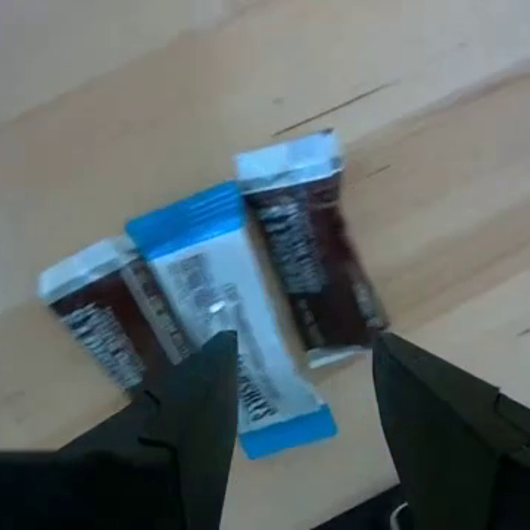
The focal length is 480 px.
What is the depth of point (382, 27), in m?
0.137
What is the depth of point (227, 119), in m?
0.137
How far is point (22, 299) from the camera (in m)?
0.143
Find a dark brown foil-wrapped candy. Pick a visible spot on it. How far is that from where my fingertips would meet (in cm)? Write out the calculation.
Where the fingertips would meet: at (309, 352), depth ≈ 11.0 cm
Dark brown foil-wrapped candy: at (287, 171), depth ≈ 13.7 cm
Ahead = object depth - fingertip depth = 13.7 - 11.0 = 2.7 cm
Right of the fingertips ≈ -0.4 cm
Down from the fingertips ≈ -4.7 cm
Straight-line distance = √(ahead² + right² + down²) = √(2.7² + (-0.4)² + (-4.7)²) = 5.4 cm
